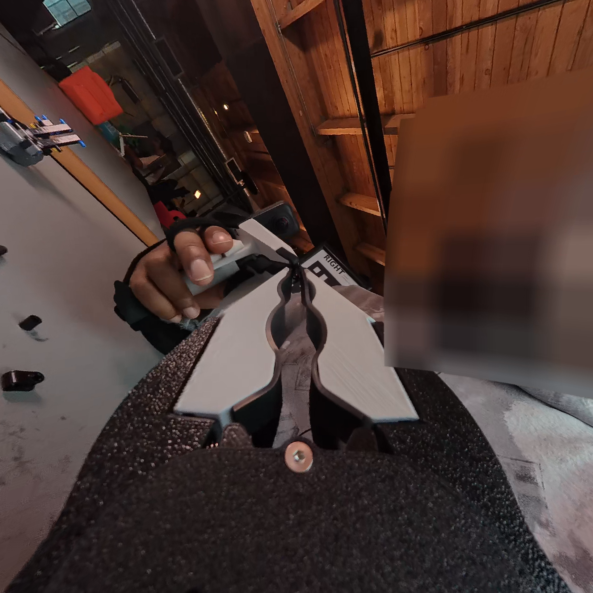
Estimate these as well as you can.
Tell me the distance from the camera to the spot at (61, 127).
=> 1.1 feet.
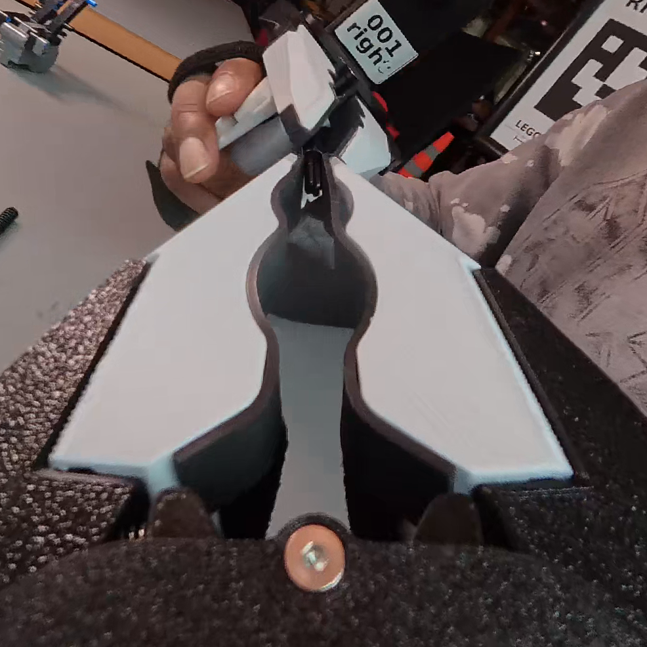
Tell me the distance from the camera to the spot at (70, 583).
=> 0.2 feet.
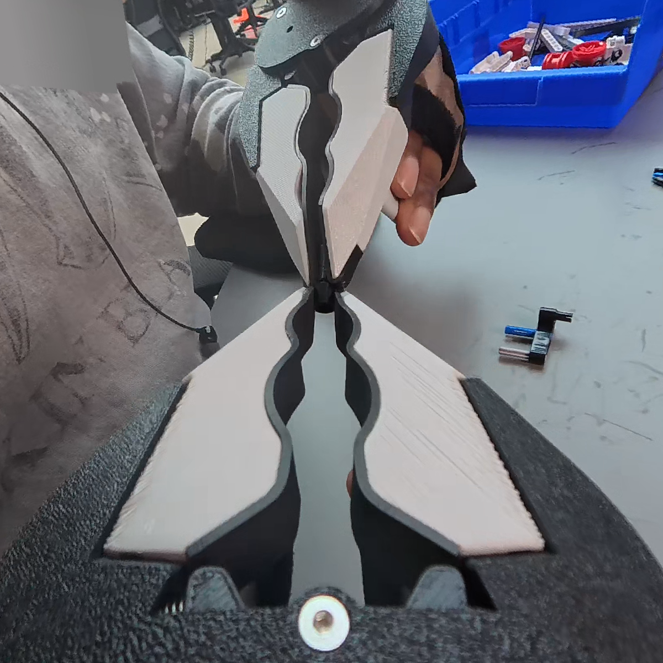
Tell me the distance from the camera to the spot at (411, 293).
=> 1.0 feet.
